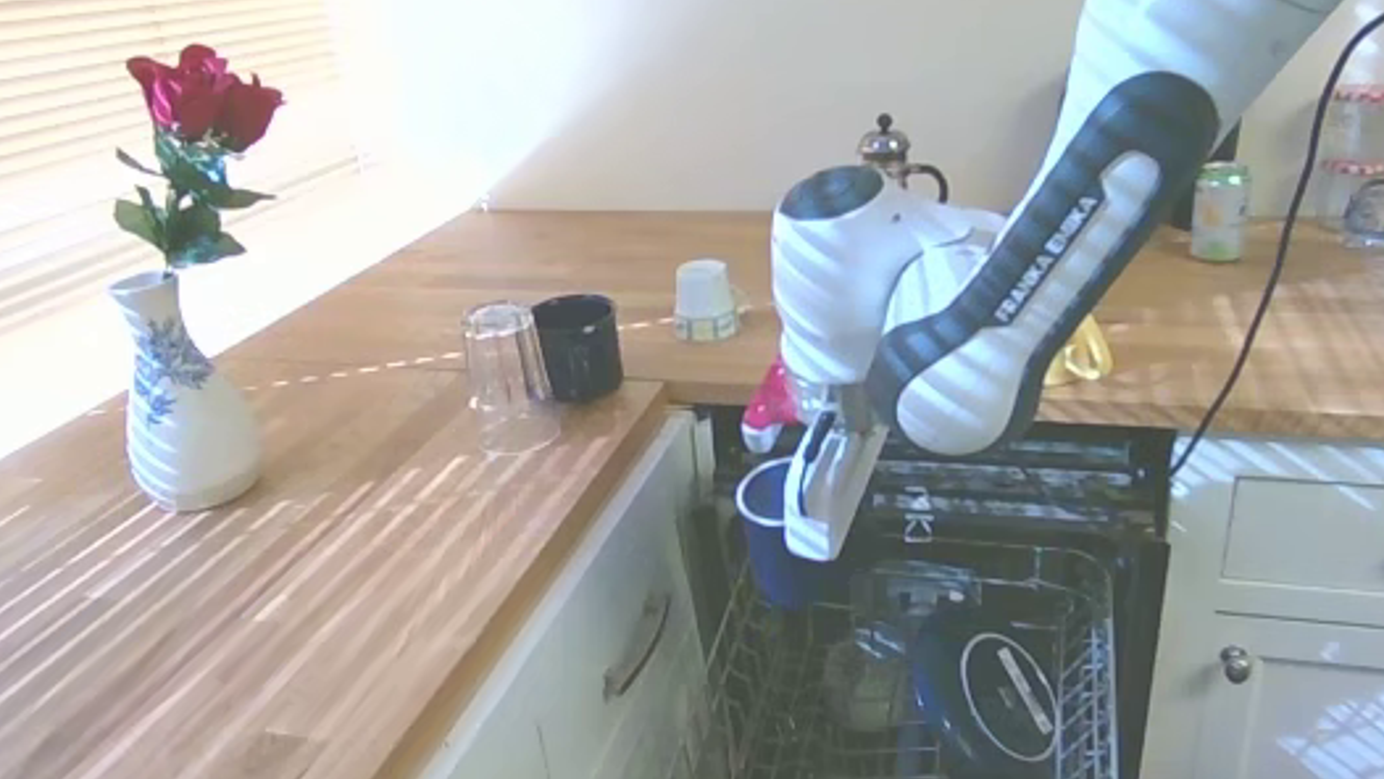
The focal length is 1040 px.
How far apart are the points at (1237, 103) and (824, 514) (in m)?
0.365
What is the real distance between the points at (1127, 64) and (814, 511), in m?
0.353
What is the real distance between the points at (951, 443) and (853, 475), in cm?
17.9
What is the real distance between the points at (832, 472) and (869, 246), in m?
0.168
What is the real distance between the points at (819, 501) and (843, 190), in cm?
21.2
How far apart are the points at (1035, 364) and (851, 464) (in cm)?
22.0
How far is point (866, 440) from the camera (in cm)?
80.6
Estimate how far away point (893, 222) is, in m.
0.660
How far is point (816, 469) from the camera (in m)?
0.724
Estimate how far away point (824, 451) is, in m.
0.738
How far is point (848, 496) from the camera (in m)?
0.778
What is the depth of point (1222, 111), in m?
0.521
